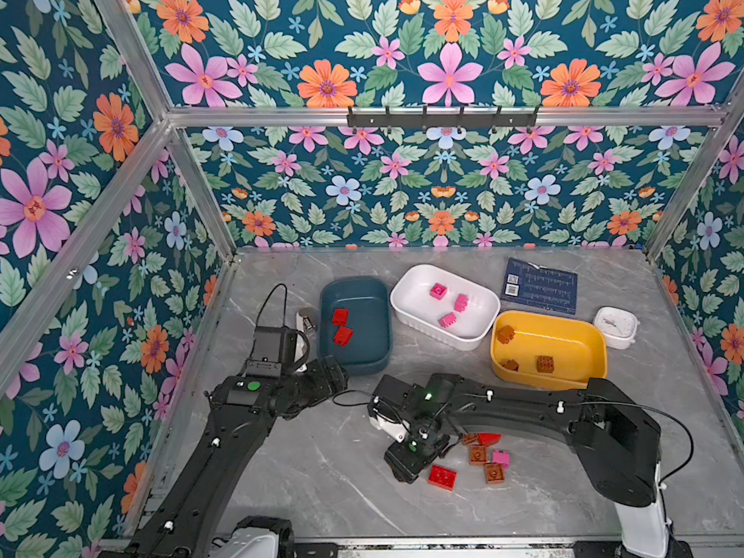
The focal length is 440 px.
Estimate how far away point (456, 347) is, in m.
1.008
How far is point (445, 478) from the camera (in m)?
0.840
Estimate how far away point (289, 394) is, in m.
0.621
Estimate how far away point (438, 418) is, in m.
0.596
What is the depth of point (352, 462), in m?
0.868
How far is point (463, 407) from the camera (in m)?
0.584
